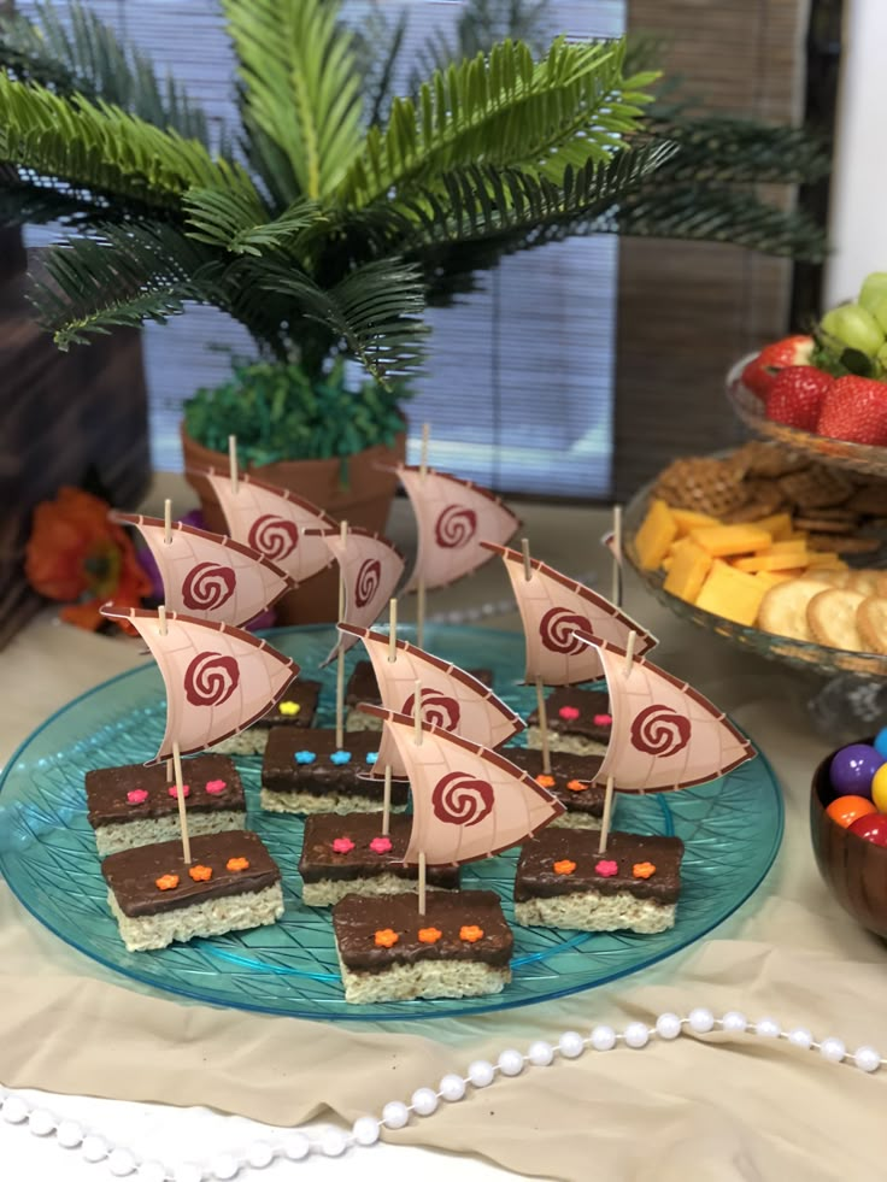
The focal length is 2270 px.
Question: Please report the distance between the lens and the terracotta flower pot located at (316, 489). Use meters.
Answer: 1.38m

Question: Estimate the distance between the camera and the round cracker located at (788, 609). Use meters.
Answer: 1.22m

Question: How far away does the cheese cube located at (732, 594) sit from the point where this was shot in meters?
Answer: 1.25m

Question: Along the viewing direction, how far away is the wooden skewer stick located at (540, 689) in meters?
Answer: 1.22m

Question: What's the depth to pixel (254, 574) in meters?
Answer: 1.22m

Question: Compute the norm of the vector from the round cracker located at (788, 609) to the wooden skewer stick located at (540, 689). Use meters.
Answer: 0.14m

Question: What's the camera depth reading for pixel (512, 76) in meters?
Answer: 1.25m

